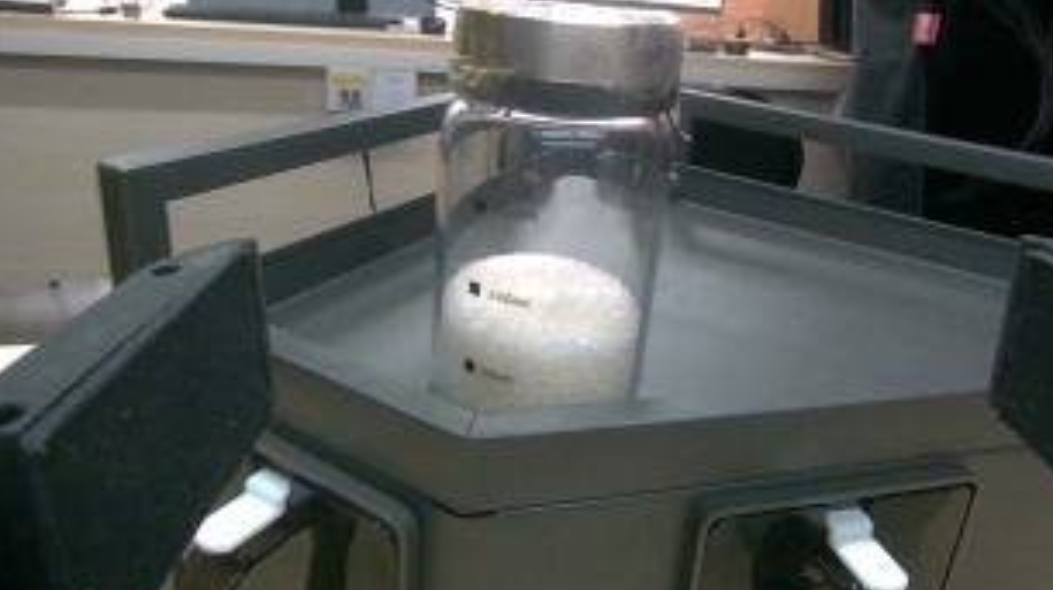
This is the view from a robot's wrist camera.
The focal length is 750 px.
### Whats the length of the foil-covered silver lid
No need to be exact.
6 cm

### Report the depth value at the foil-covered silver lid. No need to be exact.
17 cm

